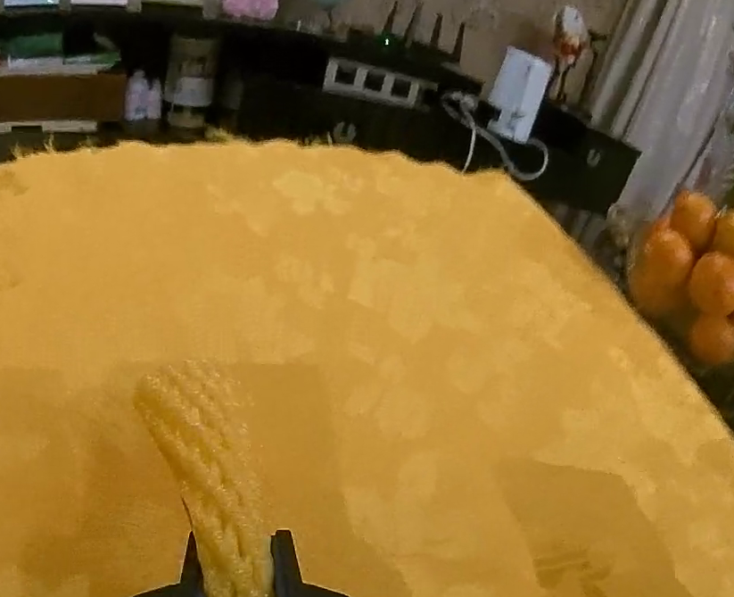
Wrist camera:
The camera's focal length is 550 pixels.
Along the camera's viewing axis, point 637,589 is 8 in out.
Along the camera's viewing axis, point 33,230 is 11 in out.
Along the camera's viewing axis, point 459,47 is 55 in out.
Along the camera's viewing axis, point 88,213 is 12 in out.
